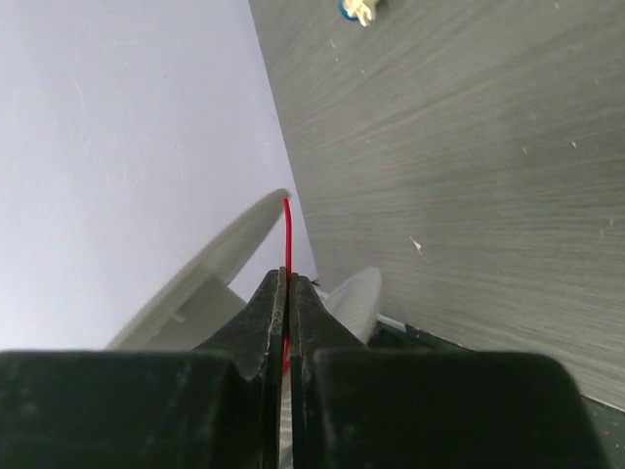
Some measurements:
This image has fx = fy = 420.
viewer distance to the spot at pixel (2, 413): 3.0 centimetres.
the spot at pixel (33, 147) depth (from camera): 64.7 centimetres.
the spot at pixel (450, 112) depth estimate: 33.9 centimetres.
